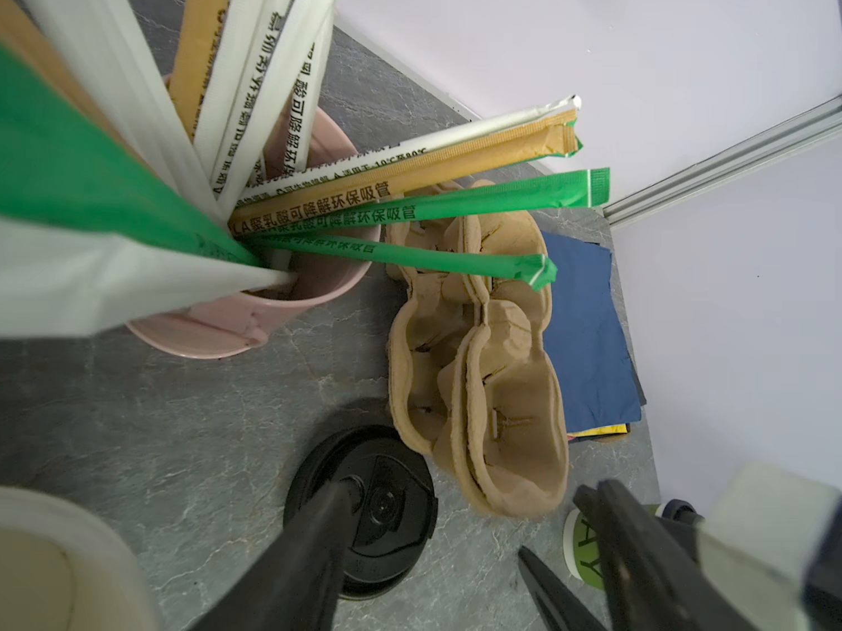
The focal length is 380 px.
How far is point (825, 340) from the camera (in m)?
0.522
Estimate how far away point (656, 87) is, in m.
0.497
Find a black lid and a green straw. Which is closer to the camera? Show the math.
Black lid: at (364, 455), depth ≈ 22.7 cm
Green straw: at (531, 269), depth ≈ 13.4 cm
Comparison: 13.4 < 22.7
Answer: green straw
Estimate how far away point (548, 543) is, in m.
0.370
